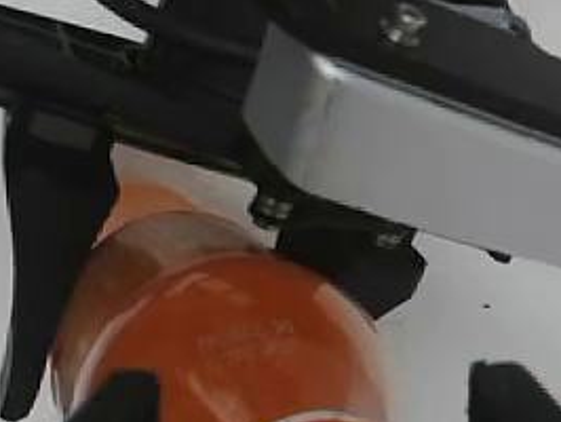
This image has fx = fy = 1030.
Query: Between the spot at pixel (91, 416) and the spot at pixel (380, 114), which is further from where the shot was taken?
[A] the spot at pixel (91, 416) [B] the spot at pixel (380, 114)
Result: B
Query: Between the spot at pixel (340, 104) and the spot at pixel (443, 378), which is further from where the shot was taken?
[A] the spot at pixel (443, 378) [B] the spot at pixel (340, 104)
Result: A
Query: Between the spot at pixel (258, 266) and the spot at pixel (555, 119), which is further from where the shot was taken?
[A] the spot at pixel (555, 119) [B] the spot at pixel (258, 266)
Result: B
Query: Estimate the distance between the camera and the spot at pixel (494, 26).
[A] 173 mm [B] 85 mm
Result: A
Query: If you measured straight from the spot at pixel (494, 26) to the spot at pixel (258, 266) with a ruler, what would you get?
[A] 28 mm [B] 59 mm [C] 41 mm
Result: B
